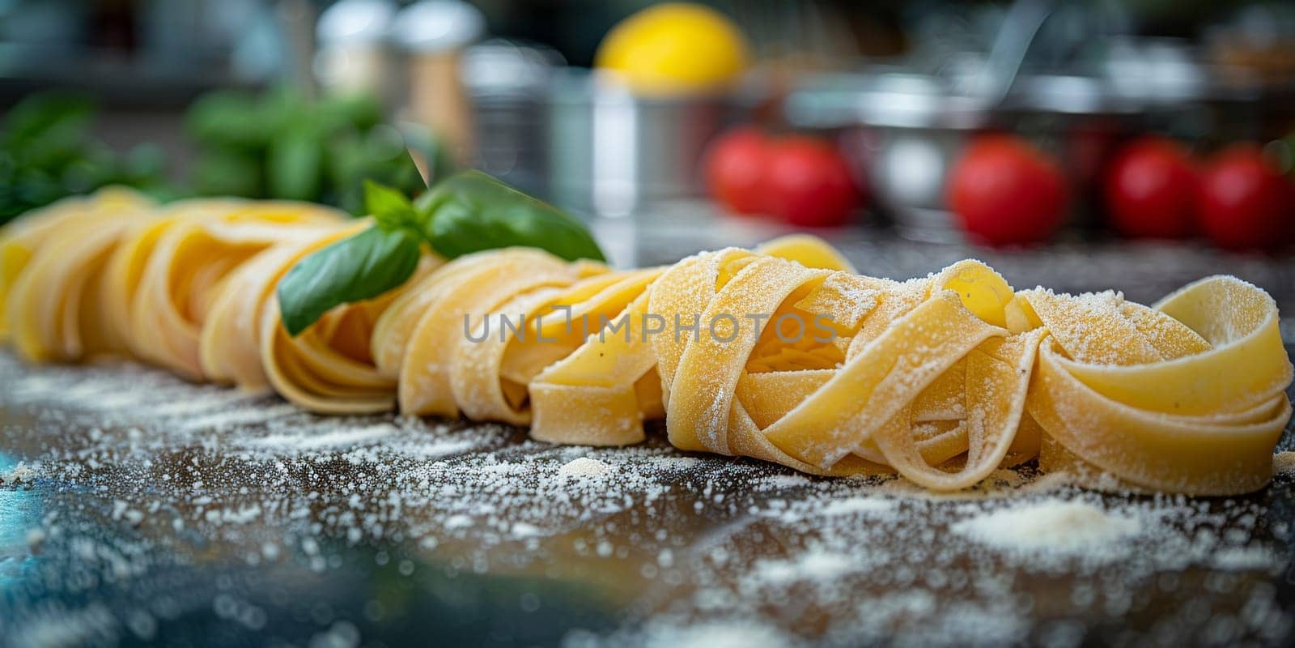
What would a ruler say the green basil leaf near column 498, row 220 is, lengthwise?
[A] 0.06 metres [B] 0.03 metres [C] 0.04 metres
A
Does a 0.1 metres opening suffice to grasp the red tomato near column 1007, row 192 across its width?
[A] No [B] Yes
B
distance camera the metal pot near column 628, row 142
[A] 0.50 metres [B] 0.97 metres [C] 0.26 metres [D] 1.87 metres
B
